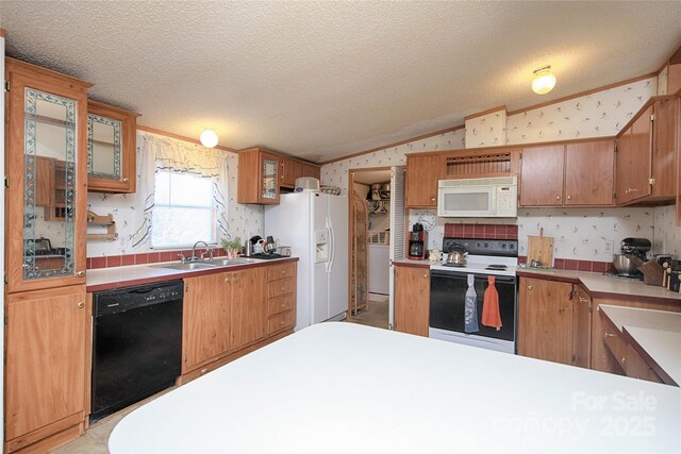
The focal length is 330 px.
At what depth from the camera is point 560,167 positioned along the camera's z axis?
3.01 m

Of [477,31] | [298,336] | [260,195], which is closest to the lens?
[298,336]

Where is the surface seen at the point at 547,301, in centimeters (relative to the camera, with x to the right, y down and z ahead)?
(179, 64, 281)

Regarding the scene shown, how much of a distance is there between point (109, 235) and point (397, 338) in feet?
8.48

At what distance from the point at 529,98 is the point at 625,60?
28.1 inches

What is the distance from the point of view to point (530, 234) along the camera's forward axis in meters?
3.38

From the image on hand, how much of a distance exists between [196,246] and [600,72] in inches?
157

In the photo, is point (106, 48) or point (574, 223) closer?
point (106, 48)

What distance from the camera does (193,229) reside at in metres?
3.38

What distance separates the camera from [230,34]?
1.73 meters

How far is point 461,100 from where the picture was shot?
299 centimetres

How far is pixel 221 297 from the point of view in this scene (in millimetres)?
2859

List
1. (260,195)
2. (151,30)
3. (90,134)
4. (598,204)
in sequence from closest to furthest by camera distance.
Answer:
(151,30) → (90,134) → (598,204) → (260,195)

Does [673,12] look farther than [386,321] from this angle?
No

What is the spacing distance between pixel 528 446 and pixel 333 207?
3.63 m

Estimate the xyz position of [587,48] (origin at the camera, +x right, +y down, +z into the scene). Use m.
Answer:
(1.71, -1.24, 2.25)

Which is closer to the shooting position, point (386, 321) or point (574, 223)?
point (574, 223)

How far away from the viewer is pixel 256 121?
300cm

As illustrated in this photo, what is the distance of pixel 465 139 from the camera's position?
358 cm

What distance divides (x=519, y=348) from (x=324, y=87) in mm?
2822

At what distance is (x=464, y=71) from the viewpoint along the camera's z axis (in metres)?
2.45

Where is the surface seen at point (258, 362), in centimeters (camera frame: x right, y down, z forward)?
(-24, 39, 95)

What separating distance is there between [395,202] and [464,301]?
135 cm
